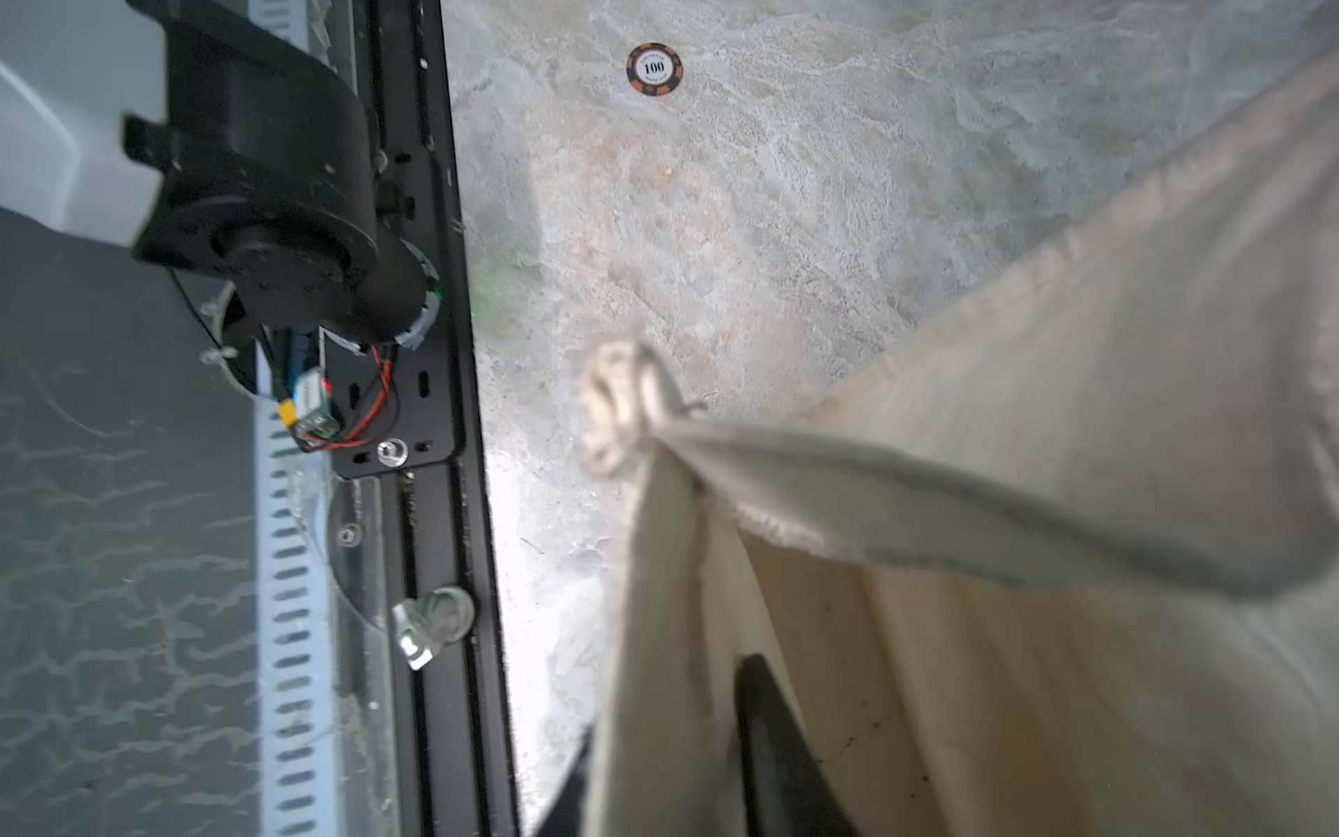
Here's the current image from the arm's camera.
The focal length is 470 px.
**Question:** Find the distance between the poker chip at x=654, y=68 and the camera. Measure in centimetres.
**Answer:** 34.7 cm

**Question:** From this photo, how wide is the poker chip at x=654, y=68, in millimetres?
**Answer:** 42 mm

